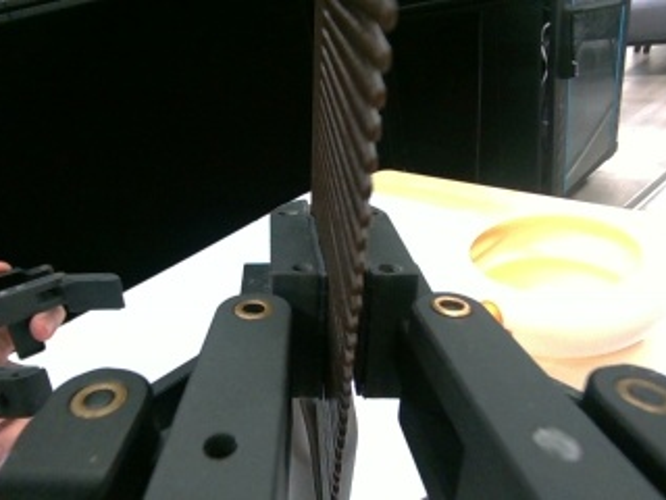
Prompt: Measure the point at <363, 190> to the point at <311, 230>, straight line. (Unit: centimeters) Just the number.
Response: 5.2

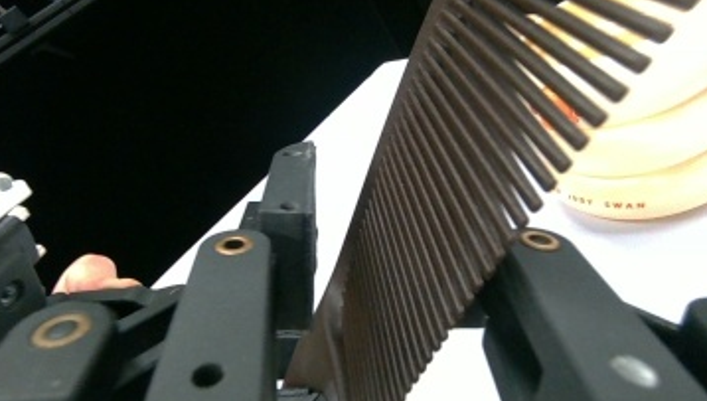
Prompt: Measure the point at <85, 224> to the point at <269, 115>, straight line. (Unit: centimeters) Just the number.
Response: 57.4

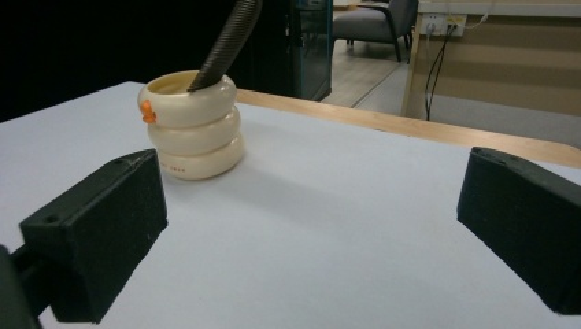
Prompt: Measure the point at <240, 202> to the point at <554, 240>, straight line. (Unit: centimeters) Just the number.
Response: 26.0

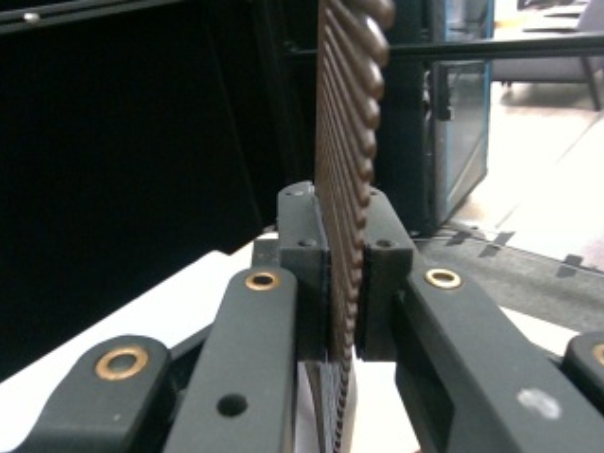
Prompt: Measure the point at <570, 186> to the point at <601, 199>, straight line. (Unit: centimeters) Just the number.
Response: 16.8

